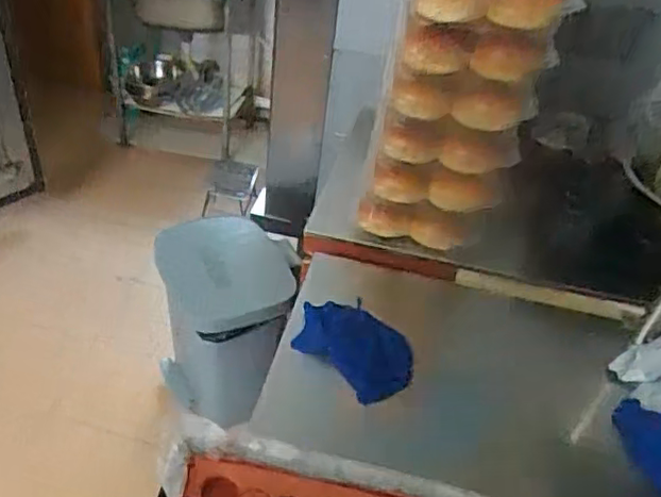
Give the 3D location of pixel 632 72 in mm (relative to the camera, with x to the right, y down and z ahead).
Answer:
(530, -307, 1325)

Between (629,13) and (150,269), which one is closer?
(629,13)

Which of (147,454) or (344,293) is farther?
(147,454)

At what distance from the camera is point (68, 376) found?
1853mm

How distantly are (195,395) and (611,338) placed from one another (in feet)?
3.442

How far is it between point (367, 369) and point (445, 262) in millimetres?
303

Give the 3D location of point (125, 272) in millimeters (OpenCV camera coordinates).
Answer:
(-706, 85, 2121)

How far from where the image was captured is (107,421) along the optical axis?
1715 millimetres

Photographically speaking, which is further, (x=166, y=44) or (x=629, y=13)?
(x=166, y=44)

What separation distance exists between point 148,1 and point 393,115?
1.757 m

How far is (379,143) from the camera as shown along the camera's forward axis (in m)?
1.073

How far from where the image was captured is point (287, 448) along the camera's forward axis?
781mm

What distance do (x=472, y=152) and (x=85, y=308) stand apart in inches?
57.79

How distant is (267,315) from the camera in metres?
1.453

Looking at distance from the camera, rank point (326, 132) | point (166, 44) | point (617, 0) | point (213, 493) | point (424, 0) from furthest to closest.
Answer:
1. point (166, 44)
2. point (326, 132)
3. point (617, 0)
4. point (424, 0)
5. point (213, 493)

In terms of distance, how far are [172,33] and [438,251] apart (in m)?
1.753

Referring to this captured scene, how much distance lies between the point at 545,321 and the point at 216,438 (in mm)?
641

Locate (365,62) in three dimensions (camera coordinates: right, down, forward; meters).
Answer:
(0.059, -0.389, 1.462)

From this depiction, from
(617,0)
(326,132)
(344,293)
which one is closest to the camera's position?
(344,293)

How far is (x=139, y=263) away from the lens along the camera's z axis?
2140mm

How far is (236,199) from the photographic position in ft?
7.477

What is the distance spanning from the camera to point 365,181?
1.118m

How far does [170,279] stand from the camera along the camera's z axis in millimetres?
1466
